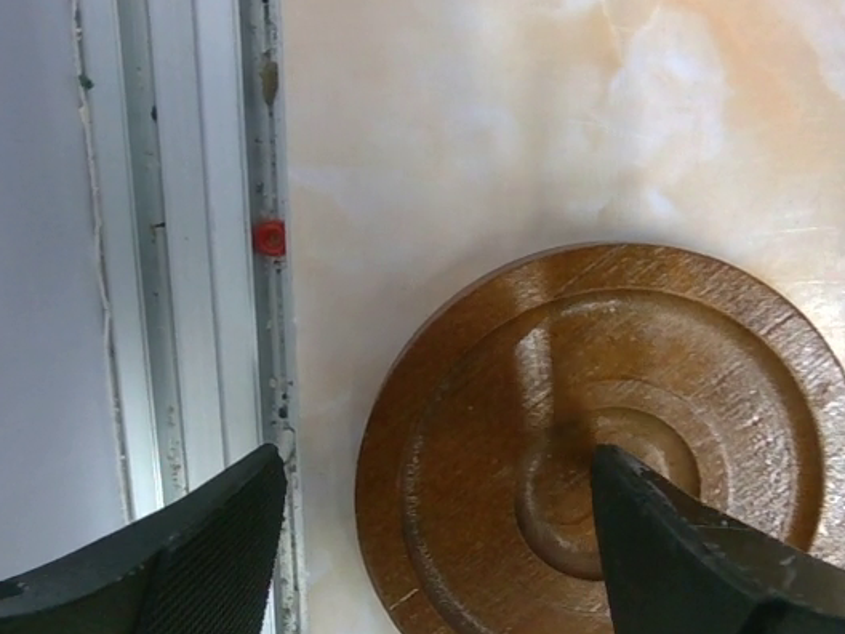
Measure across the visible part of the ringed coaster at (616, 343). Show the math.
Actual size ≈ 10.9 cm
Edges: (391, 615), (805, 320)
Size in pixels = √((805 - 391)² + (615 - 320)²) = 508 px
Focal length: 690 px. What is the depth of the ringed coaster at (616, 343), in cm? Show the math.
Depth = focal length × actual size / size in pixels = 690 × 10.9 / 508 = 14.8 cm
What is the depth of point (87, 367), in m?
0.185
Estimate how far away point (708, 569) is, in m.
0.087
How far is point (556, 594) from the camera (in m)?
0.157
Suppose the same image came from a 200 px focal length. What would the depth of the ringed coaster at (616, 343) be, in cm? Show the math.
Depth = focal length × actual size / size in pixels = 200 × 10.9 / 508 = 4.3 cm
